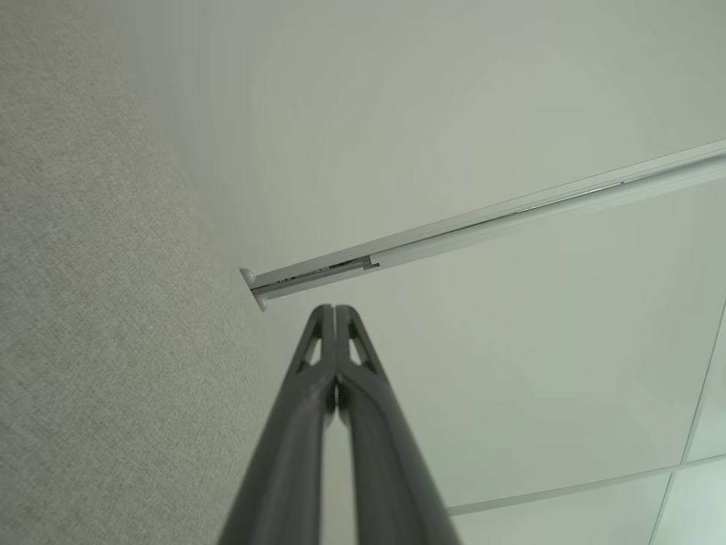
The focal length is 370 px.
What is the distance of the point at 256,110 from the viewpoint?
0.657m

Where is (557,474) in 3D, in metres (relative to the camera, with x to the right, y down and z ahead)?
(0.629, 0.655, 1.188)

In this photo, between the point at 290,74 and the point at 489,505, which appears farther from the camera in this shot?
the point at 489,505

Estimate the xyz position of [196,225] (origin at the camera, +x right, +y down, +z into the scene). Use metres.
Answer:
(-0.162, -0.046, 0.354)

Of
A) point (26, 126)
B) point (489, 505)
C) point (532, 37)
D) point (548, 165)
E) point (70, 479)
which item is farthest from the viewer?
point (489, 505)

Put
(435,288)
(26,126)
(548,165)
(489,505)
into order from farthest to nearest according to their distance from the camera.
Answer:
1. (489,505)
2. (435,288)
3. (548,165)
4. (26,126)

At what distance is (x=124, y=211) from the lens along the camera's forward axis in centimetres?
24.6

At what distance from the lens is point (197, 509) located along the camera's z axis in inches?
8.62

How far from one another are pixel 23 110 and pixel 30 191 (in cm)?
5.1

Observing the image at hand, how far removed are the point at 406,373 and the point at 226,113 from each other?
0.714m

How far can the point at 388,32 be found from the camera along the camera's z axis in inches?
24.20

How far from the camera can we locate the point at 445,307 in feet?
2.841

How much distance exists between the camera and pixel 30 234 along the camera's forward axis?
0.169m

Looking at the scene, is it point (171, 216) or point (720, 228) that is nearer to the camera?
point (171, 216)

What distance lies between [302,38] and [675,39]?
0.627 meters

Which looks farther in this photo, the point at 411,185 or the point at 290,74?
the point at 411,185

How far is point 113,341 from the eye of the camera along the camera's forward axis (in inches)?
7.76

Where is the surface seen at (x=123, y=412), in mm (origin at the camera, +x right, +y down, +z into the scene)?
(-130, 76, 189)

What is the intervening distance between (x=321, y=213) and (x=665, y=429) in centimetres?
120.8

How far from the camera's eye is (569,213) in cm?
76.9

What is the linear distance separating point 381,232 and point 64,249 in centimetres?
62.6

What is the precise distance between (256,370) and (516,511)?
4.414 feet

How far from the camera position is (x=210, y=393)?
0.894ft
